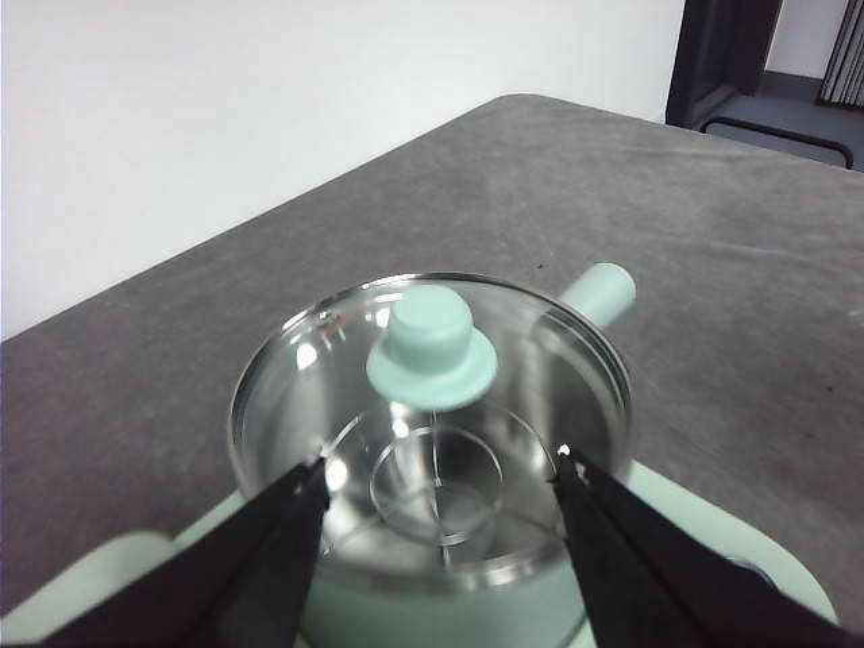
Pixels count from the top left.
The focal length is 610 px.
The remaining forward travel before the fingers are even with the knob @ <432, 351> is 9.4 centimeters.
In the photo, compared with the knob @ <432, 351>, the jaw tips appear lower.
